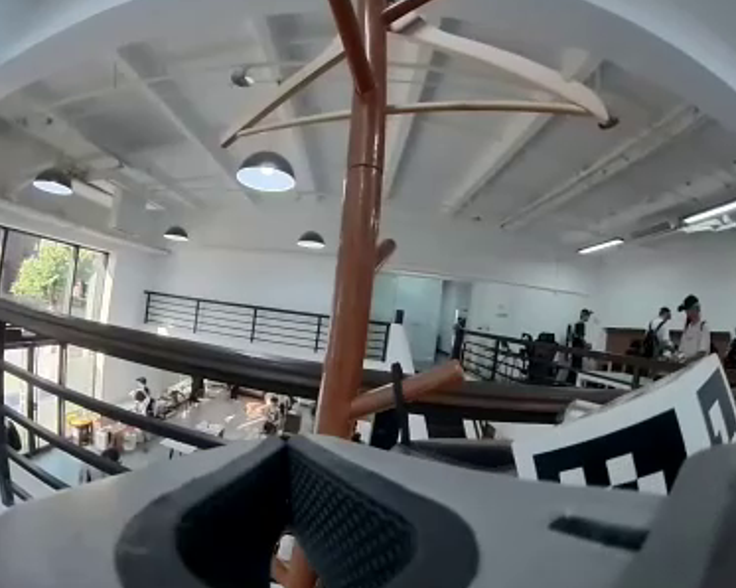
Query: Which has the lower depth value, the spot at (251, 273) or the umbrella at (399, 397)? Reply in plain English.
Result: Between the spot at (251, 273) and the umbrella at (399, 397), the one more in the foreground is the umbrella at (399, 397).
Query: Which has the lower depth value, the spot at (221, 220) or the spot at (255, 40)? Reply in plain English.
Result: Between the spot at (221, 220) and the spot at (255, 40), the one more in the foreground is the spot at (255, 40).
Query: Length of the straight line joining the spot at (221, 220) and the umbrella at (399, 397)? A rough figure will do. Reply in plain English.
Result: The direct distance between the spot at (221, 220) and the umbrella at (399, 397) works out to 6.3 m.
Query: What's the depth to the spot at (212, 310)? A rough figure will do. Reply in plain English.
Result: From the look of it, the spot at (212, 310) is 5.8 m from the camera.
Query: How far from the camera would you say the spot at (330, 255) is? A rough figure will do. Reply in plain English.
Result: The camera is separated from the spot at (330, 255) by 5.9 m.
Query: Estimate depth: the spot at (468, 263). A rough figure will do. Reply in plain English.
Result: Looking through the camera, the spot at (468, 263) is about 5.9 m away.
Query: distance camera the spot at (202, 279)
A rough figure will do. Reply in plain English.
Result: Measured from the camera, the spot at (202, 279) is 5.7 m away.
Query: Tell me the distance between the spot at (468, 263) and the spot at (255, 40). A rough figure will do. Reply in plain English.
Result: As the crow flies, the spot at (468, 263) to the spot at (255, 40) is 5.1 m.
